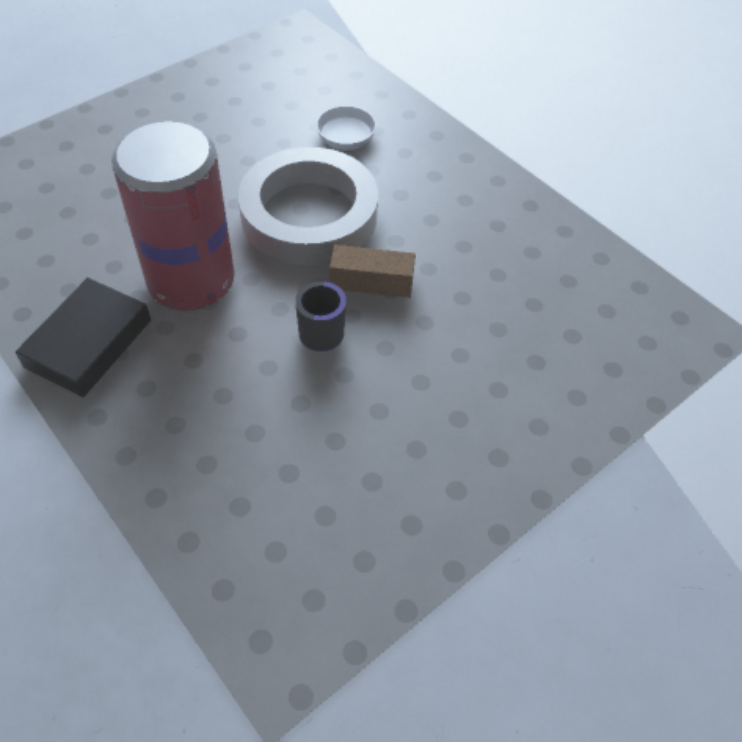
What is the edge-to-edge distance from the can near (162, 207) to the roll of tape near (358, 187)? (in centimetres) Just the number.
2.4

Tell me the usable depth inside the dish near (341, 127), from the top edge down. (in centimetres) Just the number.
0.9

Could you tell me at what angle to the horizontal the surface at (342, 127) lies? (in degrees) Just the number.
0

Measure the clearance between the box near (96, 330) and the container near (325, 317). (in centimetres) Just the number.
10.7

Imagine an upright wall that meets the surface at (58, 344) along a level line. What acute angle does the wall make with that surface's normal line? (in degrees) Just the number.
0

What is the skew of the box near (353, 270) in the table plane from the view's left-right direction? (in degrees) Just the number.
7

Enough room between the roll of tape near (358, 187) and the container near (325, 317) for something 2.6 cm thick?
yes

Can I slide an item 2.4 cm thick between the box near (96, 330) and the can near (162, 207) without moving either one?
no

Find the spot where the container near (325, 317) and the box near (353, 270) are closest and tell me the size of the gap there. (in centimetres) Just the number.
2.5

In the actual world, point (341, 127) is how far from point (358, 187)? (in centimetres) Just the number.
10.4

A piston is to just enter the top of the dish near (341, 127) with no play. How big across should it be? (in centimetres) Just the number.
5.0

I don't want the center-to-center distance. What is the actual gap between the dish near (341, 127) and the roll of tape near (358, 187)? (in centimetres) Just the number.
2.4

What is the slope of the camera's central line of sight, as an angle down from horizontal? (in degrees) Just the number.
55

